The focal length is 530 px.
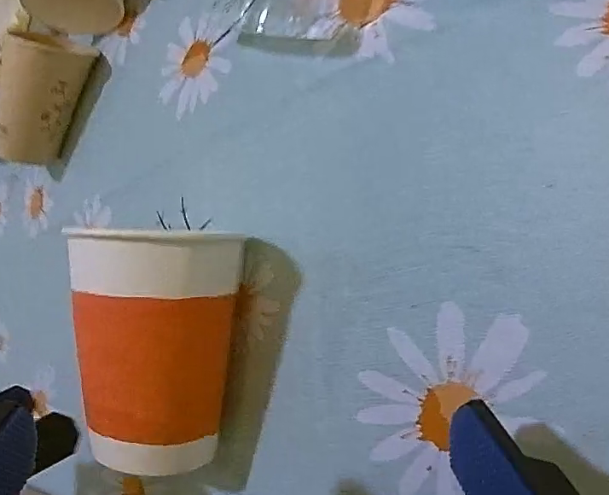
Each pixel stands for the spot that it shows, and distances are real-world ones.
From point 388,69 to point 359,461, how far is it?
138mm

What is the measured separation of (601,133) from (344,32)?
0.108 meters

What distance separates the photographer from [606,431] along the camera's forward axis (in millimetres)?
120

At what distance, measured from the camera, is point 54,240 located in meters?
0.343

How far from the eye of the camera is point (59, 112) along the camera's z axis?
319 mm

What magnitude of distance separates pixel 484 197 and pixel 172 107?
0.177m

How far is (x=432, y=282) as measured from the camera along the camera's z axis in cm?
16.2

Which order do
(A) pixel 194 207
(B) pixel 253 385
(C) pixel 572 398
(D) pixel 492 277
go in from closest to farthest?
1. (C) pixel 572 398
2. (D) pixel 492 277
3. (B) pixel 253 385
4. (A) pixel 194 207

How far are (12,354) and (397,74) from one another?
37.1 centimetres

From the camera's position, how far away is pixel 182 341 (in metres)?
0.181

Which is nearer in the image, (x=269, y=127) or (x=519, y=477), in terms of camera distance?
(x=519, y=477)

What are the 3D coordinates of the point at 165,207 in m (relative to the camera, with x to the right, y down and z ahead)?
(-0.070, -0.020, 0.258)

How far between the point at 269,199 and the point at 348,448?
0.334ft

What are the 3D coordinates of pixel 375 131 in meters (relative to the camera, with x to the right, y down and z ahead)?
(0.026, -0.041, 0.182)

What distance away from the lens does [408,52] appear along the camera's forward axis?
0.176 metres

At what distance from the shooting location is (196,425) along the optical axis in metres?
0.190

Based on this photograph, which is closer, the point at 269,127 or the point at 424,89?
the point at 424,89

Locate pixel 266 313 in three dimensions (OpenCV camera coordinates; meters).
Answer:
(-0.015, 0.026, 0.205)

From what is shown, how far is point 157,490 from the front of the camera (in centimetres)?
23.6

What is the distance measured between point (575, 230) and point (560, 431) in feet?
0.183

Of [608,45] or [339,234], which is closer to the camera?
[608,45]

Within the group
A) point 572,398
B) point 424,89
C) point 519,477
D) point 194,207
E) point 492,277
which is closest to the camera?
point 519,477

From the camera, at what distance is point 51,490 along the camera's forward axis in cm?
31.5
